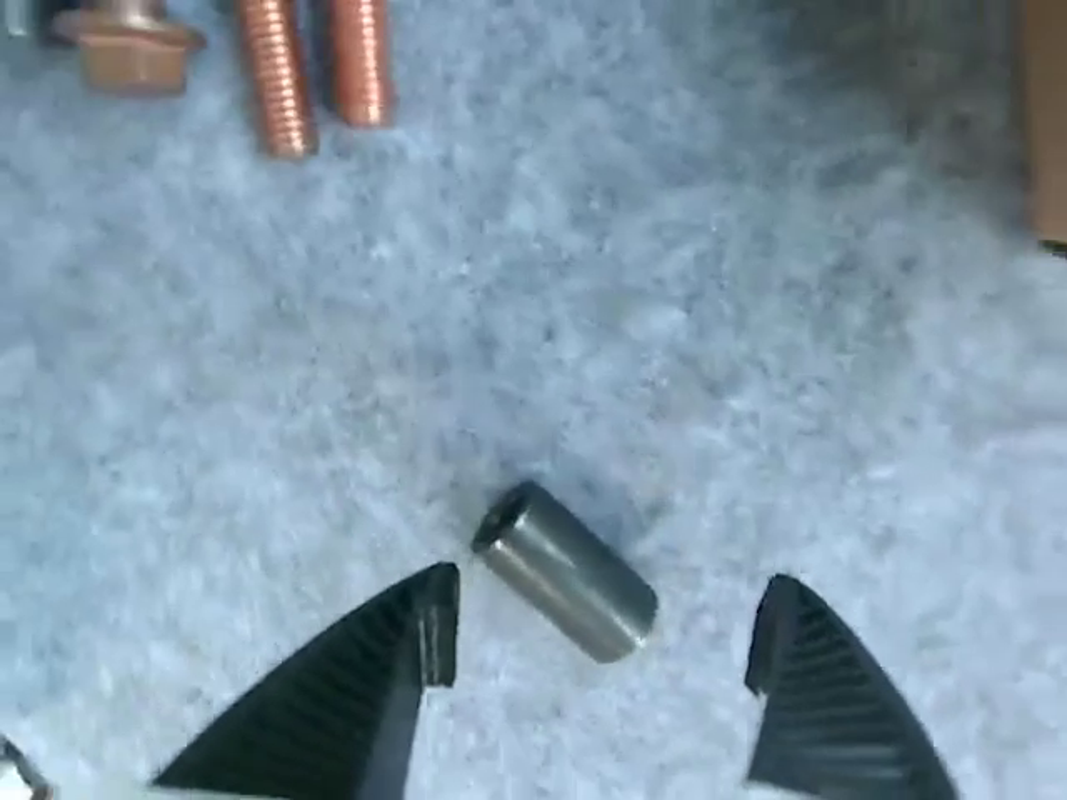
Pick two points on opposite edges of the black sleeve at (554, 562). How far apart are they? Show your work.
True span: about 4.6 cm
Edge pixels: (492, 506), (644, 643)
Span in pixels = sqrt((644 - 492)^2 + (643 - 506)^2) = 205 px
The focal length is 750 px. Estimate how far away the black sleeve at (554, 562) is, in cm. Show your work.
Depth = focal length * true span / span in pixels = 750 * 4.6 / 205 = 16.8 cm
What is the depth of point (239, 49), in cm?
11.7
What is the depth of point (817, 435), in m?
0.153
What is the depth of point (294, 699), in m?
0.086
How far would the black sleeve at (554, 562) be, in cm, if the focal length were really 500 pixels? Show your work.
Depth = focal length * true span / span in pixels = 500 * 4.6 / 205 = 11.2 cm
